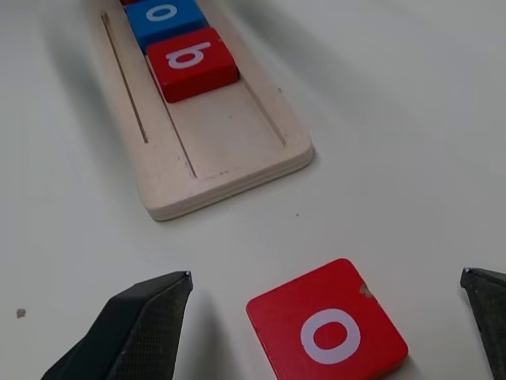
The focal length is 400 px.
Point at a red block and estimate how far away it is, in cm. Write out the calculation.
Location: (328, 338)
Edge pixels: (270, 363), (381, 307)
Size in pixels = √((381 - 270)² + (363 - 307)²) = 124 px
Actual size ≈ 3.2 cm
Distance = focal length · actual size / size in pixels = 400 · 3.2 / 124 = 10.3 cm
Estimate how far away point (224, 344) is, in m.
0.115
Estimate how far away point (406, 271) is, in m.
0.122
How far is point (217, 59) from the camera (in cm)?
16.6
